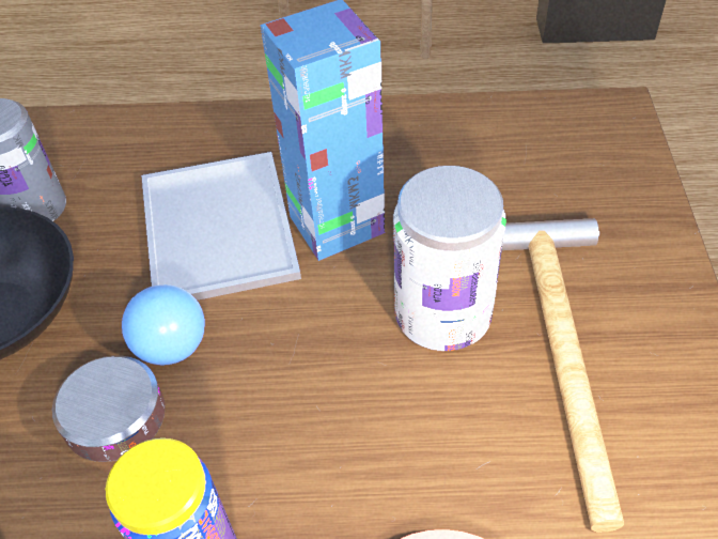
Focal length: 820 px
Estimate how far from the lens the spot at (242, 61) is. Maybe 89.0 in.
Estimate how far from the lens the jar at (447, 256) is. Maybe 24.7 in.
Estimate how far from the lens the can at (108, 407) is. Maybe 26.3 in.
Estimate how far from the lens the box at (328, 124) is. Maybe 26.8 in.
